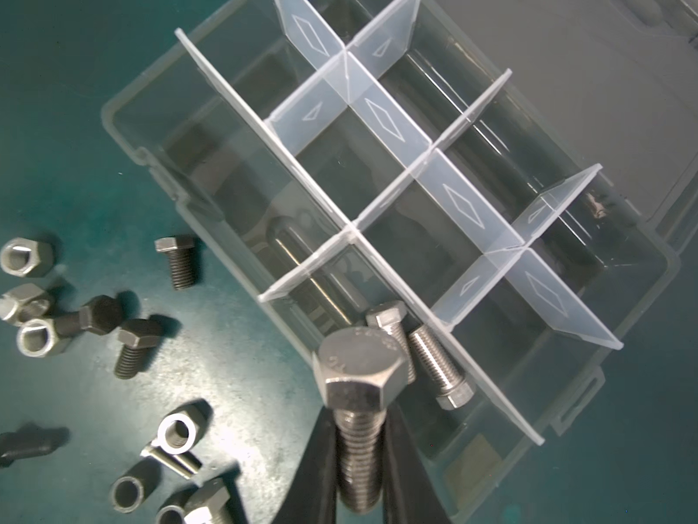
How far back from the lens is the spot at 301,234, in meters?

0.214 m.

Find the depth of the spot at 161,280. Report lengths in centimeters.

22.0 cm.

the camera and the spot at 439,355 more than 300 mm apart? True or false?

False.

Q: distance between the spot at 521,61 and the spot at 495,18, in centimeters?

4.1 cm.

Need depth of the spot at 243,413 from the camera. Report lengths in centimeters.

21.1 cm.

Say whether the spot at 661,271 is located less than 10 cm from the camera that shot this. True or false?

False.

